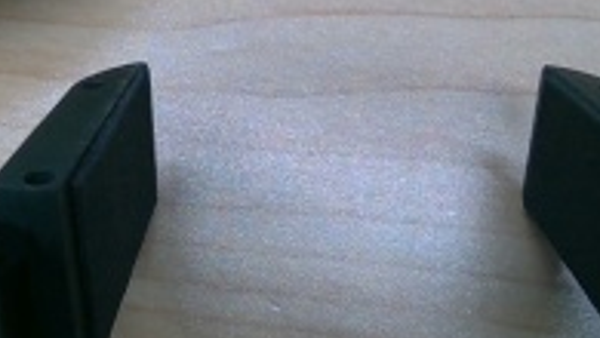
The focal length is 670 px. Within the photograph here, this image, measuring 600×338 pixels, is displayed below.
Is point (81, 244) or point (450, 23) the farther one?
point (450, 23)

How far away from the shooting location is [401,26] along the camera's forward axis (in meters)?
0.123

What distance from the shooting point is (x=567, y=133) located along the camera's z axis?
3.35 inches

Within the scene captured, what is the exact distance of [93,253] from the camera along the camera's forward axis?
0.230 feet

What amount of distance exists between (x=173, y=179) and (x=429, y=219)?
0.042 meters

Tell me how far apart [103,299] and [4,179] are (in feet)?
0.055

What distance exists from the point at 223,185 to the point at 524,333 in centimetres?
5.2

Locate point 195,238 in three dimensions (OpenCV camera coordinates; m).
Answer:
(-0.017, 0.011, 0.108)

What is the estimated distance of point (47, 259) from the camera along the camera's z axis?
0.066 metres

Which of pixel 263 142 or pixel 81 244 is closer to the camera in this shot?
pixel 81 244

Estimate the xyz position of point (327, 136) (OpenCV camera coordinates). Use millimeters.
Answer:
(5, -6, 115)

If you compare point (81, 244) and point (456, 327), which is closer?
point (81, 244)

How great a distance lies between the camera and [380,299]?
105 mm

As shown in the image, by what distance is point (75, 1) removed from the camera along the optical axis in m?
0.123

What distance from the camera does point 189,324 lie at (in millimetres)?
103

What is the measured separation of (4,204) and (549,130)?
67mm

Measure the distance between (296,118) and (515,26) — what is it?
0.149 feet

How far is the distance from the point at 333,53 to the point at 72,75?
0.154 ft

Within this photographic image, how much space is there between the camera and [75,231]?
6.7 cm

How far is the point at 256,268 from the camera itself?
0.350 ft

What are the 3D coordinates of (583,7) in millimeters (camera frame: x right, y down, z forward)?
(54, -31, 126)
